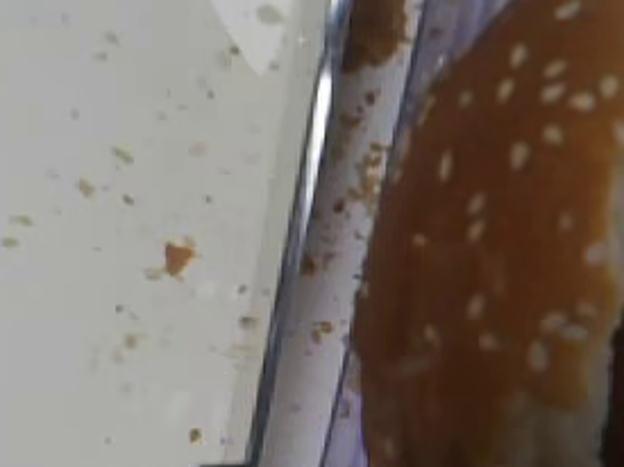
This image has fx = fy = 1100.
**Question:** Identify the one closer to the camera: the spot at (316,436) or the spot at (493,257).
[1] the spot at (493,257) [2] the spot at (316,436)
**Answer:** 1

**Question:** How far away from the viewer does the spot at (547,134) sit?
[1] 22.5 centimetres [2] 11.5 centimetres
**Answer:** 2

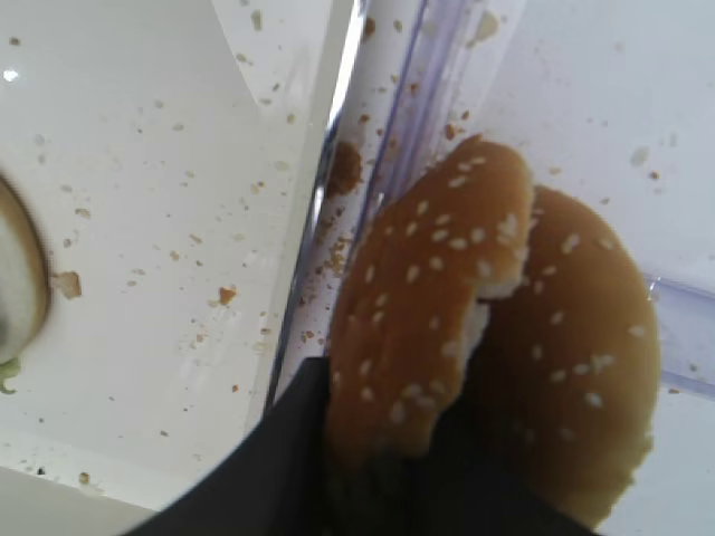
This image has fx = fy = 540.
**Question:** How far away from the viewer does the spot at (603,198) sit?
[1] 5.7 centimetres [2] 3.4 centimetres [3] 9.4 centimetres [4] 15.7 centimetres
**Answer:** 4

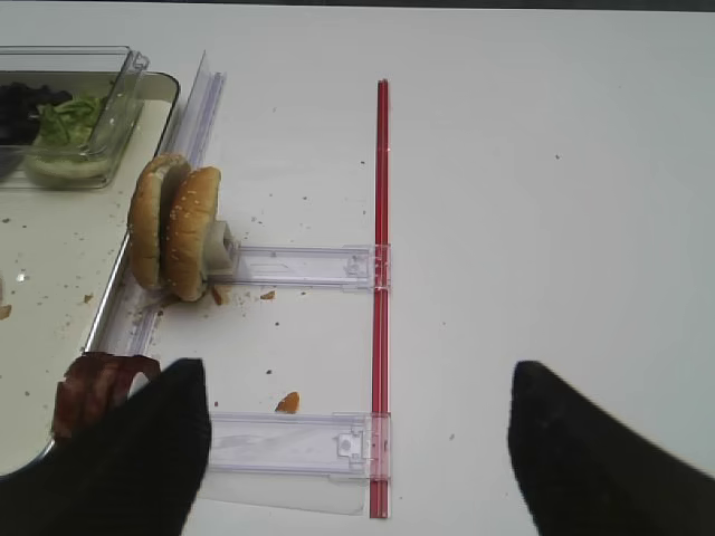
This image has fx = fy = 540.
**Question:** How far away from the viewer does the spot at (356,317) sit?
[1] 38.5 centimetres [2] 23.3 centimetres
**Answer:** 1

